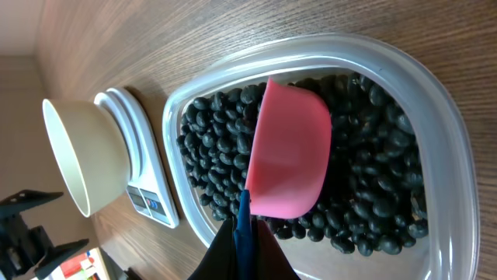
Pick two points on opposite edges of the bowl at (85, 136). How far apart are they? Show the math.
Real size ~ 13.8 cm
Opposite edges: (71, 101), (110, 202)
Apparent size = sqrt((110 - 71)**2 + (202 - 101)**2) = 108 px
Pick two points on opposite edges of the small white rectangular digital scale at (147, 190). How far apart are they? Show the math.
Real size ~ 21.8 cm
Opposite edges: (112, 88), (162, 223)
Apparent size = sqrt((162 - 112)**2 + (223 - 88)**2) = 144 px
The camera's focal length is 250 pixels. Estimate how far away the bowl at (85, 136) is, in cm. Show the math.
Depth = focal length * real size / apparent size = 250 * 13.8 / 108 = 31.9 cm
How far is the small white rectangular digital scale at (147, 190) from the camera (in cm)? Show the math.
Depth = focal length * real size / apparent size = 250 * 21.8 / 144 = 37.8 cm
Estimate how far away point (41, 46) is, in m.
0.749
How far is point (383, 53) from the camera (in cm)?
7.2
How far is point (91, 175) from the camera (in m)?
0.293
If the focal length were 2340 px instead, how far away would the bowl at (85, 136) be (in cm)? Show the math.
Depth = focal length * real size / apparent size = 2340 * 13.8 / 108 = 299.0 cm
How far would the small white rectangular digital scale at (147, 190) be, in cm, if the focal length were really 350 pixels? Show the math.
Depth = focal length * real size / apparent size = 350 * 21.8 / 144 = 53.0 cm
